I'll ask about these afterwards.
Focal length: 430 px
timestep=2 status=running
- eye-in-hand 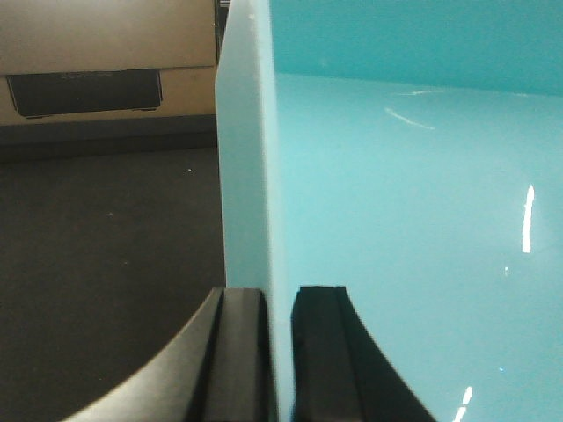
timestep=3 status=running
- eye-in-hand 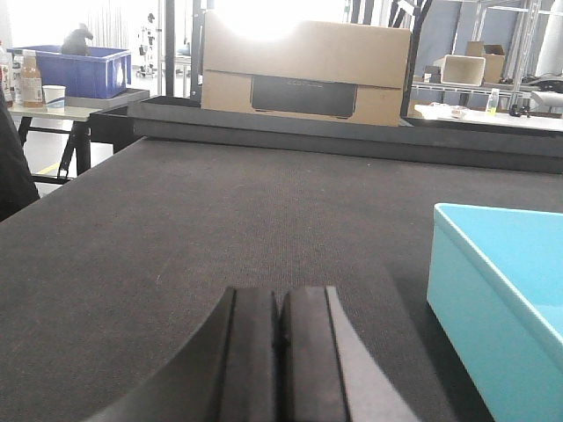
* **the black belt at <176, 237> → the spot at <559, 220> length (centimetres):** 41.1
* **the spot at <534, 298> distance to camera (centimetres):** 44.5
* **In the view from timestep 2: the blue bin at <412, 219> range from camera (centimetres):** 22.9
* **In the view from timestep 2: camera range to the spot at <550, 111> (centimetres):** 27.1
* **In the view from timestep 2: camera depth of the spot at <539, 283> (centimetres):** 23.2
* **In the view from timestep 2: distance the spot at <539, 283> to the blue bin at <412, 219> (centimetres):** 7.7
